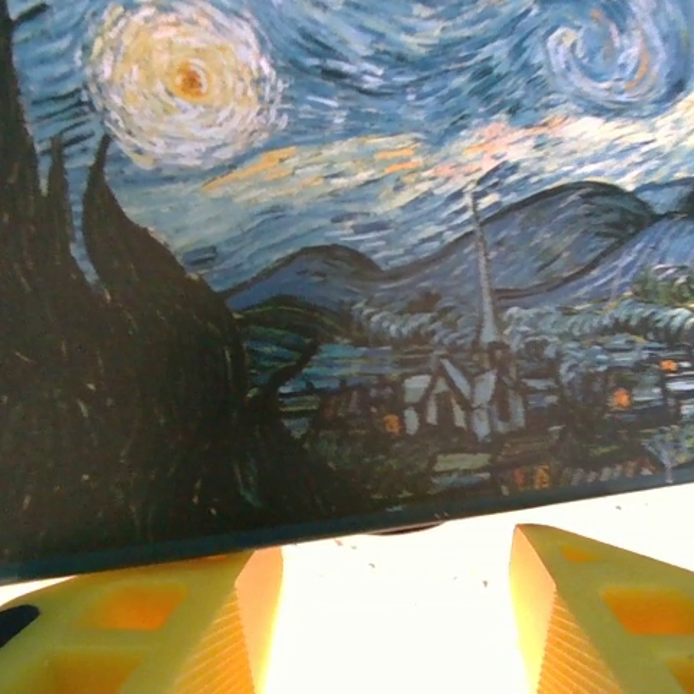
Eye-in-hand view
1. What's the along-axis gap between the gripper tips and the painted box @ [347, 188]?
0.7 cm
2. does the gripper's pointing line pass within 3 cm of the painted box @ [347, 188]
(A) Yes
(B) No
B
